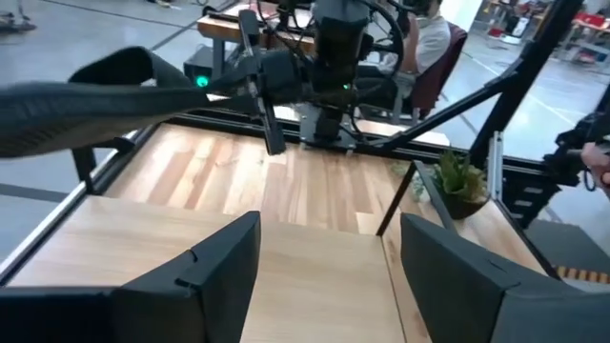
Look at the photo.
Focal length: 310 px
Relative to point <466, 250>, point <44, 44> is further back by 2951 mm.
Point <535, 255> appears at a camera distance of 550 mm.
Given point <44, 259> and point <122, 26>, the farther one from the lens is point <122, 26>.
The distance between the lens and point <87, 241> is 355 mm.
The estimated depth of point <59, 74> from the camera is 2587 mm.
